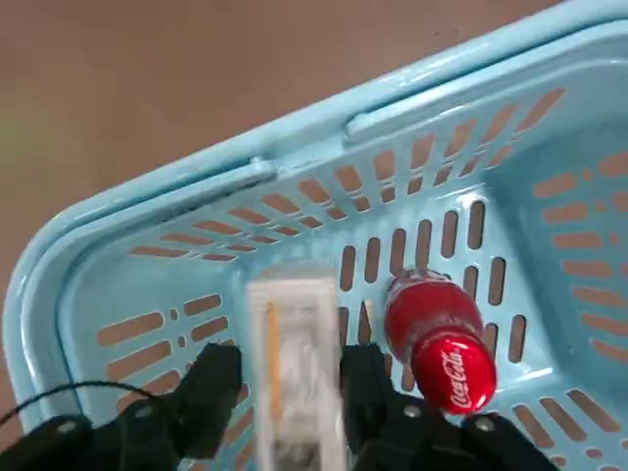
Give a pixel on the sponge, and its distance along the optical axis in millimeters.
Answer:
The camera can't see the sponge from here.
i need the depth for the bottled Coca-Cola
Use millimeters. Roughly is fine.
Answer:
133 mm
